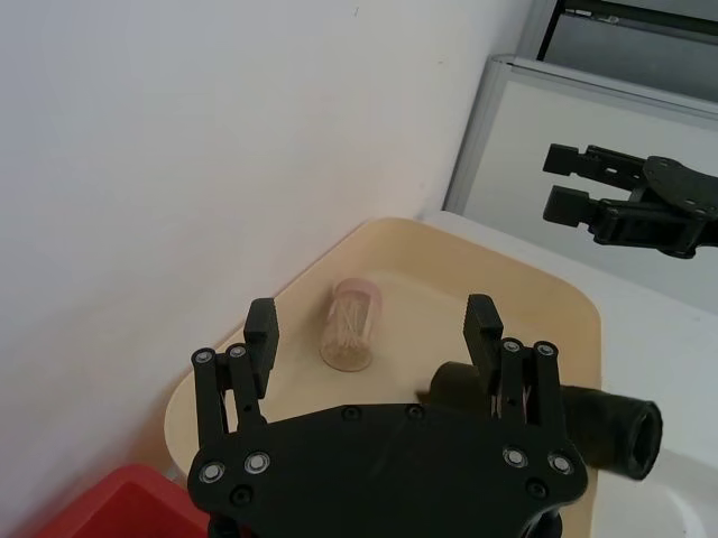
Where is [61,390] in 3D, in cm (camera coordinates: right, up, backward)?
(-13.8, -5.6, -20.2)

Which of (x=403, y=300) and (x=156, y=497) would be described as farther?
(x=403, y=300)

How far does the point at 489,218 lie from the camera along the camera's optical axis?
0.819 metres

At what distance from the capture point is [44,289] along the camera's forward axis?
0.573ft

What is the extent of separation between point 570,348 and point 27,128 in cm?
43.4

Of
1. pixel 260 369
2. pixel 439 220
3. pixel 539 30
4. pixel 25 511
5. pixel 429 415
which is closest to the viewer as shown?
pixel 429 415

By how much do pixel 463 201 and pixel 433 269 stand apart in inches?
14.41

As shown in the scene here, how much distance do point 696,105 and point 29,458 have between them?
0.825m

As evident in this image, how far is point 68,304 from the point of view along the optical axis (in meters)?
0.188

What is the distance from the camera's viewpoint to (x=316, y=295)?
414 millimetres

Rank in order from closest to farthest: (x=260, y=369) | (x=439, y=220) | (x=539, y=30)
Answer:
(x=260, y=369), (x=439, y=220), (x=539, y=30)

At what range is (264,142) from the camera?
0.886 ft

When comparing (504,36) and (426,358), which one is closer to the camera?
(426,358)

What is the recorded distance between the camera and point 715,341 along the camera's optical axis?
58.4 centimetres

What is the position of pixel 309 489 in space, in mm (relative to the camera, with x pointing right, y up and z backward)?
(-11, -49, -98)

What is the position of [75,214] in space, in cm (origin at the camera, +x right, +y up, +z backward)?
(-11.2, 2.2, -17.4)

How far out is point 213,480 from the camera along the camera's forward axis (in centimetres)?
10.0

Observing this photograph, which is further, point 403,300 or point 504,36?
point 504,36

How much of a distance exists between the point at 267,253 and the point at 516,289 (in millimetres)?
275

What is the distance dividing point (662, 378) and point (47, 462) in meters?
0.565

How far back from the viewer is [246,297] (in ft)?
1.060

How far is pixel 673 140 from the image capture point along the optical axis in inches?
25.61

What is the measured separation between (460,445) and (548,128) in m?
0.722
